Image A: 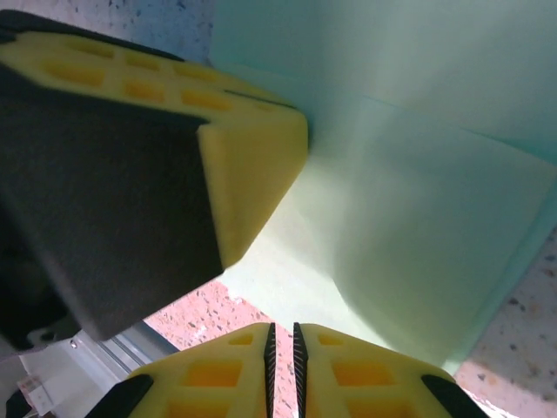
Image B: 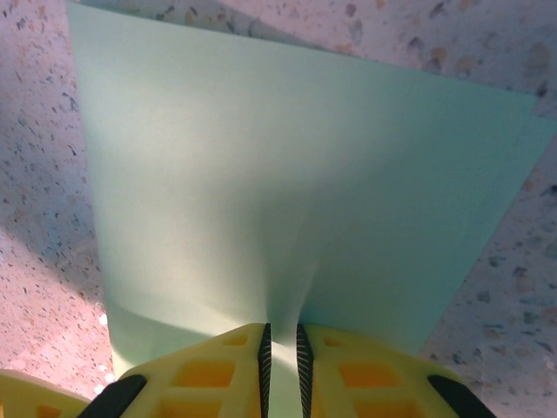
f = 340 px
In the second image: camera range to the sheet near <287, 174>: 72 mm
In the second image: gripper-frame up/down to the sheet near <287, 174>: Up: 47 mm
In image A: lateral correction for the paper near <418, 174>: Right
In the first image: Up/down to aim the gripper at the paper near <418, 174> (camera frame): Up
